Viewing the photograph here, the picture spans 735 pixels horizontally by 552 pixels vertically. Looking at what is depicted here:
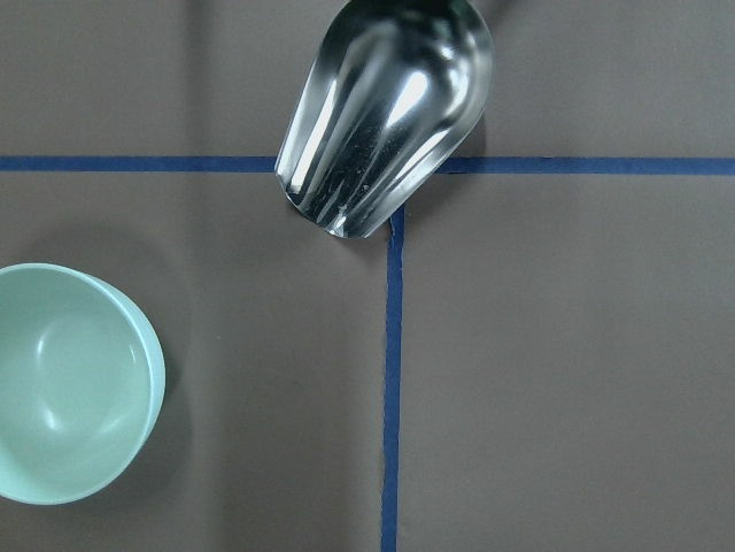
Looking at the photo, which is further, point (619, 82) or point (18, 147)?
point (18, 147)

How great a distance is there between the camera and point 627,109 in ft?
1.037

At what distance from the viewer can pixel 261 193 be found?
34.0 centimetres

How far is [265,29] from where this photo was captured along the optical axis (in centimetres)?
33.6

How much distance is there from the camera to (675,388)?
1.046ft

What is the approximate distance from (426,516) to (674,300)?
202 millimetres

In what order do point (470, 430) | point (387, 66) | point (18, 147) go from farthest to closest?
point (18, 147) → point (470, 430) → point (387, 66)

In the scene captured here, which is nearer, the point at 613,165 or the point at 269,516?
the point at 613,165

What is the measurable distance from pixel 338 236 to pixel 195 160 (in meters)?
0.105

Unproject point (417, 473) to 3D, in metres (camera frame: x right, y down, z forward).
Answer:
(0.031, 0.126, 0.335)

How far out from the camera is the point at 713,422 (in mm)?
318

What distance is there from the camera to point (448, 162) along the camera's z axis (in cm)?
32.7

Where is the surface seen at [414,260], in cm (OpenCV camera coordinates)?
(2.8, -0.9, 33.1)

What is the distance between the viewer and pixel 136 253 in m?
0.350

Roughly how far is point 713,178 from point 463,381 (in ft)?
0.627

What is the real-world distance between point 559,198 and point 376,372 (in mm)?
155

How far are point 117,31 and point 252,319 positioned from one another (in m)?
0.207

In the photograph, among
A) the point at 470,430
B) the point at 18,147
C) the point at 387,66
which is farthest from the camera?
the point at 18,147

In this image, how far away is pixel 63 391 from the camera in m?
0.352

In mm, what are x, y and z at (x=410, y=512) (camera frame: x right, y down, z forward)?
(26, 151, 337)

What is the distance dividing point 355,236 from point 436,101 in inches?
3.57

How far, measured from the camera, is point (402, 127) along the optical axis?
0.307 m
